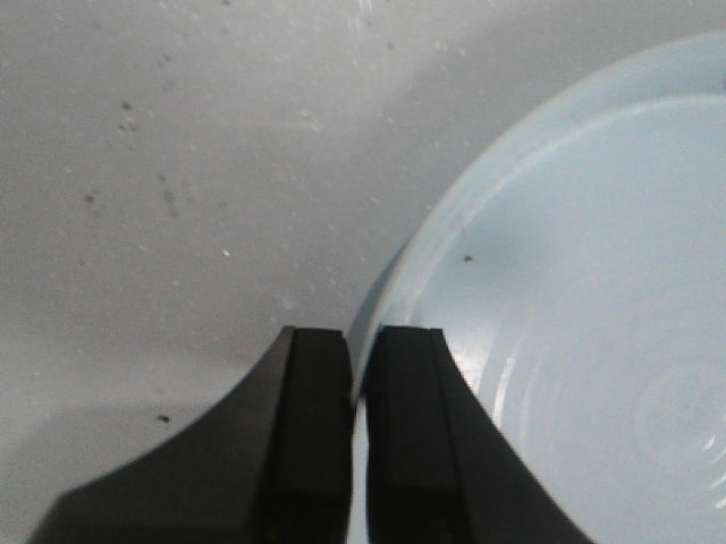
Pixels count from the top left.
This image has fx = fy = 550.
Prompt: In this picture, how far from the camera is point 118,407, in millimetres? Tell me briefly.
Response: Point 118,407 is at a depth of 124 millimetres.

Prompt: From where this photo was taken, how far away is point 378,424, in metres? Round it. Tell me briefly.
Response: Point 378,424 sits 0.09 metres from the camera.

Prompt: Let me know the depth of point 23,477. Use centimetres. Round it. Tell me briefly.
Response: The camera is separated from point 23,477 by 12 centimetres.

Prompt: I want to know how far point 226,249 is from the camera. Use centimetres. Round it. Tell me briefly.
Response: The range from the camera to point 226,249 is 12 centimetres.

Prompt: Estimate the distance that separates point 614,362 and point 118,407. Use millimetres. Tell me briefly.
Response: Straight-line distance, point 614,362 to point 118,407: 118 millimetres.

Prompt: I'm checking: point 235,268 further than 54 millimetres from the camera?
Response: yep

